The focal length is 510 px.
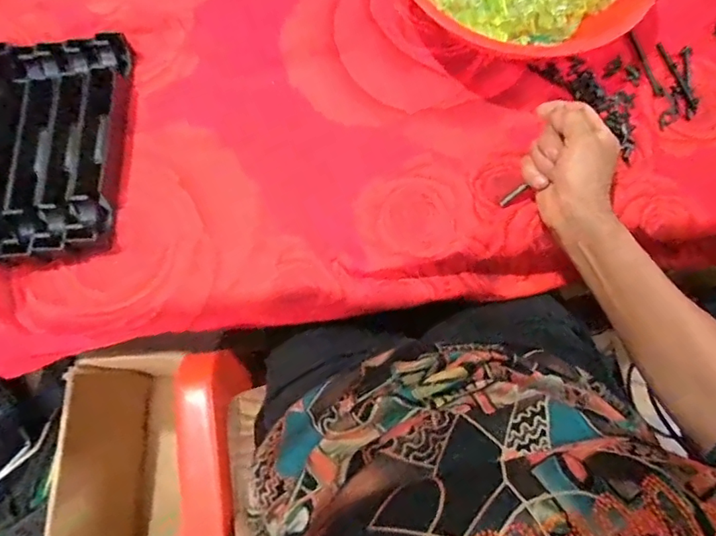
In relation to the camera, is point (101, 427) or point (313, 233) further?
point (101, 427)

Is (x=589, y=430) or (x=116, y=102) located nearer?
(x=589, y=430)

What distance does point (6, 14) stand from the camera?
1.646 feet

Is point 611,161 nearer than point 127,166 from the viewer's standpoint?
Yes

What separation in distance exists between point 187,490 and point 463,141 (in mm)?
379

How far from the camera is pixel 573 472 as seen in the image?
0.268 m

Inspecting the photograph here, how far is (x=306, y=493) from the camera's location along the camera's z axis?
402 mm

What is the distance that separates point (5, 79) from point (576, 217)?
0.492m

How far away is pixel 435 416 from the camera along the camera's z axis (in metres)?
0.347

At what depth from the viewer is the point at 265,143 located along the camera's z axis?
46.1 centimetres

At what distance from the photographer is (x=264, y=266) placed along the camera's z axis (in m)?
0.446

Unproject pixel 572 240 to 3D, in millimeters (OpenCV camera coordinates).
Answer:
(175, -23, 395)

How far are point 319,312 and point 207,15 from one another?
31.6cm

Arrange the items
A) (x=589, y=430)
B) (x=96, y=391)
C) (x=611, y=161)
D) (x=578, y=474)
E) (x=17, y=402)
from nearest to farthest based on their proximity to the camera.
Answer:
(x=578, y=474) → (x=589, y=430) → (x=611, y=161) → (x=96, y=391) → (x=17, y=402)

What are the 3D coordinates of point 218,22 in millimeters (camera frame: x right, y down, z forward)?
(-136, -244, 499)

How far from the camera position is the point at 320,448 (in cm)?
39.9

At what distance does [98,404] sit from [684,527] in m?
0.731

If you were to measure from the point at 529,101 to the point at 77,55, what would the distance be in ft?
1.391

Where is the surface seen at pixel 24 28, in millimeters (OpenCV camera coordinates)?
(-310, -227, 491)

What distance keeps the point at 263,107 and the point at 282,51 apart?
0.064m

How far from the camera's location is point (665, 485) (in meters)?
0.251

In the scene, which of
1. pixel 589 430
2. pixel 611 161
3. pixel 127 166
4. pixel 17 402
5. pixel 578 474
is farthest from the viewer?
pixel 17 402

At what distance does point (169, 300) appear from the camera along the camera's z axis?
17.69 inches
